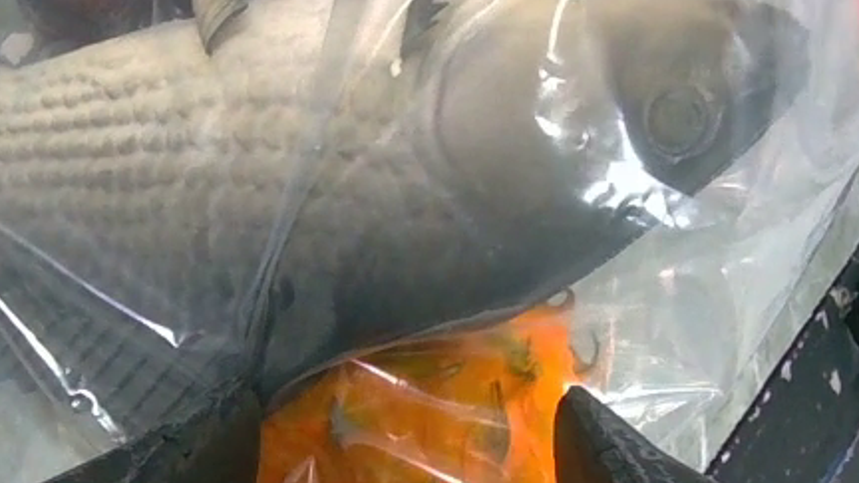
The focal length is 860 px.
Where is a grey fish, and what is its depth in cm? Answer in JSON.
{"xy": [56, 203], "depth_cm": 14.0}
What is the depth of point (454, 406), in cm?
14.5
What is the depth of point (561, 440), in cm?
13.6
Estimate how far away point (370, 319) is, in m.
0.139
